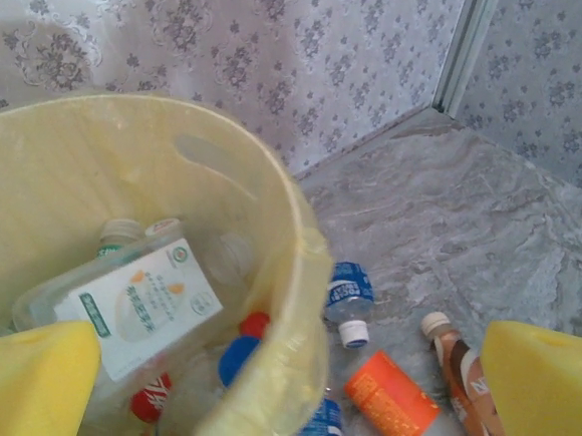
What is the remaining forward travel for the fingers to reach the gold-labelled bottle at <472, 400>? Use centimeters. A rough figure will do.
About 19 centimeters
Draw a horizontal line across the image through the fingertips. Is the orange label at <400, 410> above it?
No
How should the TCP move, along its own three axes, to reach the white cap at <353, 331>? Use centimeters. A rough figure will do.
7 centimeters right, 25 centimeters down and 25 centimeters forward
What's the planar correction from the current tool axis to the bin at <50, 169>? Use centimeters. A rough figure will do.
19 centimeters left and 4 centimeters down
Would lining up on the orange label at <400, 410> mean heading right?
Yes
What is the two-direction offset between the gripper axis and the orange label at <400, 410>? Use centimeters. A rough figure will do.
11 centimeters right and 26 centimeters down
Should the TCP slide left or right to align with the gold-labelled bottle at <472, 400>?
Right
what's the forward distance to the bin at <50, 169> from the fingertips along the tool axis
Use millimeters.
About 212 millimeters
